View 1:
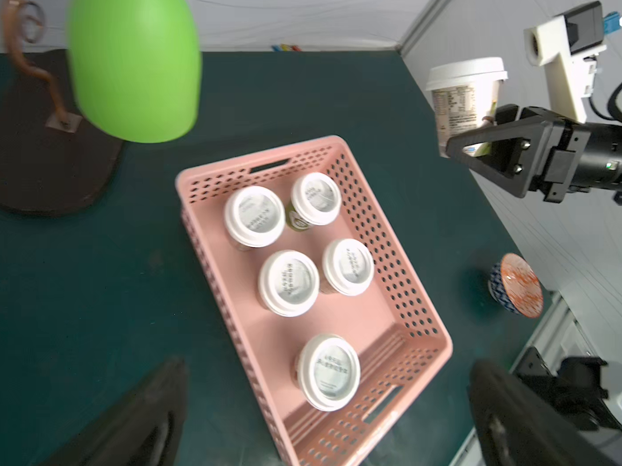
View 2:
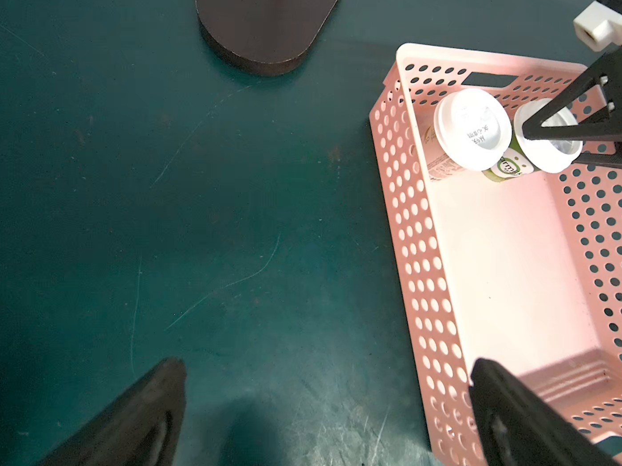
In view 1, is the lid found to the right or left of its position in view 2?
left
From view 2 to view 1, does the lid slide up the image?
no
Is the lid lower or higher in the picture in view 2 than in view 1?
higher
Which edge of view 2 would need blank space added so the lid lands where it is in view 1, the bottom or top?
top
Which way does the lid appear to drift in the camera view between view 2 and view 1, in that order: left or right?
left
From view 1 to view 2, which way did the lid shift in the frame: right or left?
right
